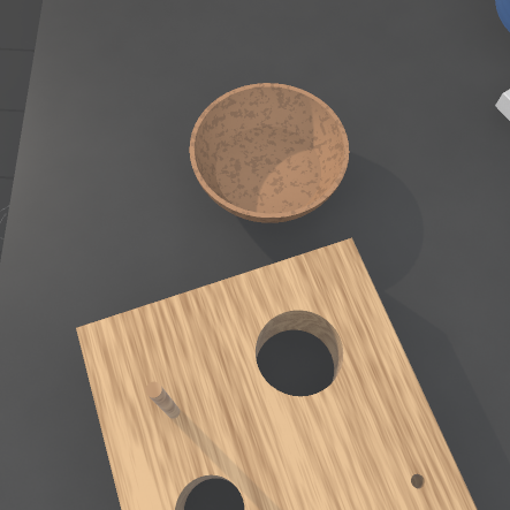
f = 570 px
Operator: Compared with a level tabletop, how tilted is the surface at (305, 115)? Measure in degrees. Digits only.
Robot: 65
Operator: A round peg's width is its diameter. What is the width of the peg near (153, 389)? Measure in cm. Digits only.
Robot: 0.5
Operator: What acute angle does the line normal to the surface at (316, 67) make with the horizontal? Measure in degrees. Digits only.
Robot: 90
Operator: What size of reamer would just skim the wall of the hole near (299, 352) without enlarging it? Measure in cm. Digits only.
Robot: 3.3
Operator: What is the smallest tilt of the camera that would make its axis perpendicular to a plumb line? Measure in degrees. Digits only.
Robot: 66
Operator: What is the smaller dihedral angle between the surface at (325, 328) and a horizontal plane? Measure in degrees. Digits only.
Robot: 90
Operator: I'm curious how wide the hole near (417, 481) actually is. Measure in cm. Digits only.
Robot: 0.5
